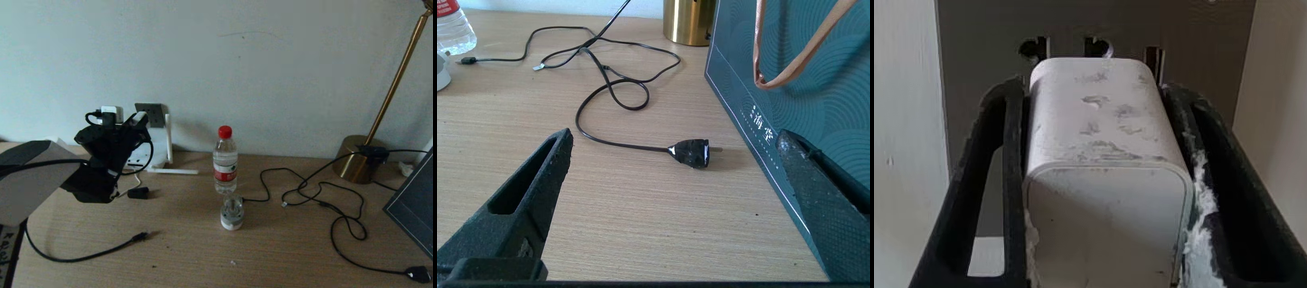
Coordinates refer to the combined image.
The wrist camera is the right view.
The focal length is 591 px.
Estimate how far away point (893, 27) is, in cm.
16.5
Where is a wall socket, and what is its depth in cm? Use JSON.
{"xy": [981, 11], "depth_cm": 15.7}
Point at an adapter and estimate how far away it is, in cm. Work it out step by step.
Location: (1107, 192)
Edges: (1027, 215), (1187, 220)
Size in pixels = √((1187 − 1027)² + (220 − 215)²) = 160 px
Actual size ≈ 2.6 cm
Distance from the camera = focal length × actual size / size in pixels = 591 × 2.6 / 160 = 9.6 cm
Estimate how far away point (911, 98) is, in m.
0.175
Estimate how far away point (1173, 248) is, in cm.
9.9
